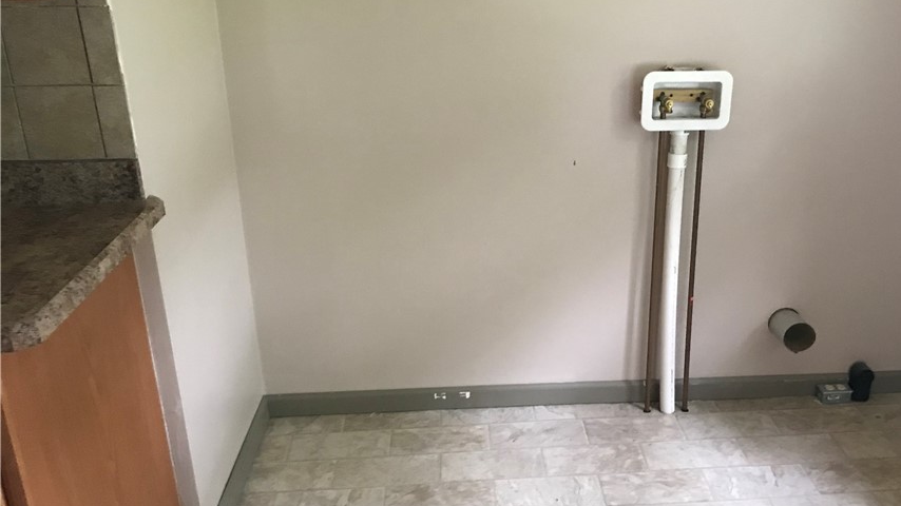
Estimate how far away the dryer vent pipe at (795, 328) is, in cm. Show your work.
Endpoints: (774, 311), (809, 348)
True size ≈ 15.9 cm
Size in pixels = sqrt((809 - 774)^2 + (348 - 311)^2) = 51 px
Focal length ≈ 870 px
Depth = focal length * true size / size in pixels = 870 * 15.9 / 51 = 271.2 cm
